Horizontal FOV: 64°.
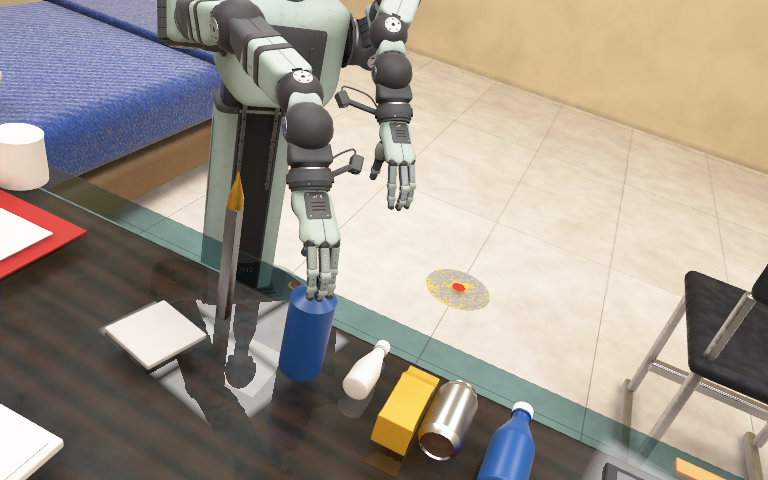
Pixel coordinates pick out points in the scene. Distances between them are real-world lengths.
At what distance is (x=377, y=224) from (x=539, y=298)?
2.652ft

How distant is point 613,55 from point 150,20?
356.4 centimetres

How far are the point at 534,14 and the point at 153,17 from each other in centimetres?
316.6

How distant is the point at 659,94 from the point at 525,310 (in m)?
3.187

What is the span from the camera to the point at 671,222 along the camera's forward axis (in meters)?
3.665

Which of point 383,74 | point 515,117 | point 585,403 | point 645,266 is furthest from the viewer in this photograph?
point 515,117

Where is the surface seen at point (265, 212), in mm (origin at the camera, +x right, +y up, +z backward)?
(-336, 78, -1742)

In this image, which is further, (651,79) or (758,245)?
(651,79)

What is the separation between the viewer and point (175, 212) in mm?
2601

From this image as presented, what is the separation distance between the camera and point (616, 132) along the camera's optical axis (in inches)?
192.59

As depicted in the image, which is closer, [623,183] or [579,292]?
[579,292]

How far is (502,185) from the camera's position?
11.702ft

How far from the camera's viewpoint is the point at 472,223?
310.4 centimetres

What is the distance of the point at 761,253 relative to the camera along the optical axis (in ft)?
11.753

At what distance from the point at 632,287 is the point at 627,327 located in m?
0.355

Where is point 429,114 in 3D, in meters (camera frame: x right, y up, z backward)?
(0.317, 0.875, -4.281)

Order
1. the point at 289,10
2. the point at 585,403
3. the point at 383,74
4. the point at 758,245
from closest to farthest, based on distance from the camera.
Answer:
the point at 383,74 → the point at 289,10 → the point at 585,403 → the point at 758,245

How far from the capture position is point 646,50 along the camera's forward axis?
4.810 metres

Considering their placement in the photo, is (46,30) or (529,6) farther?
(529,6)

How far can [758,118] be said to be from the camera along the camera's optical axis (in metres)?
4.716

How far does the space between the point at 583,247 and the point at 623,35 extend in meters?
2.497

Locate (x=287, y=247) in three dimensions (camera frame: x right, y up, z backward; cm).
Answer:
(-40.4, -3.1, -257.0)

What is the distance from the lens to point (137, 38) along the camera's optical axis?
285.9cm
